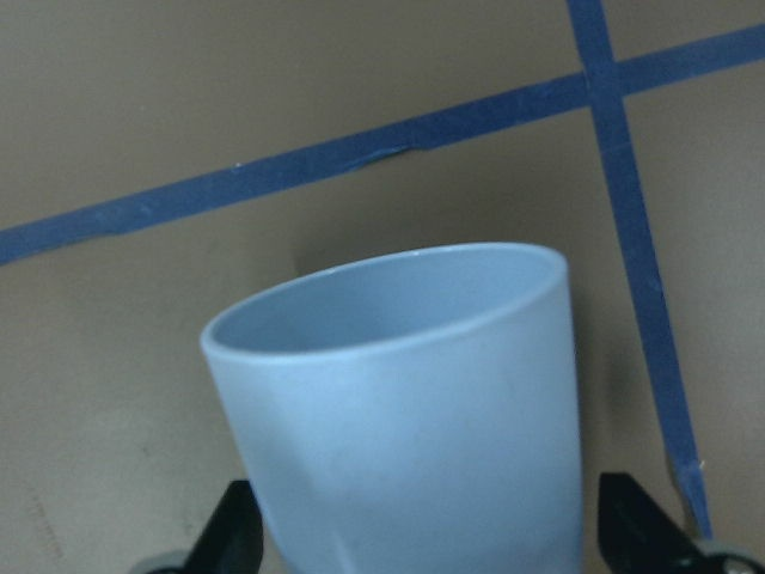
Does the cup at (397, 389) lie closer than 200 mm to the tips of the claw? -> Yes
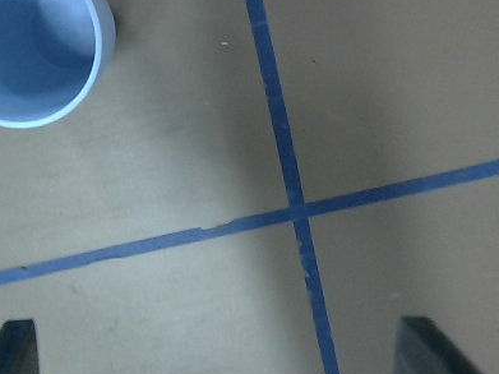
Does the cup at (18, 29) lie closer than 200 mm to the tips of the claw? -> No
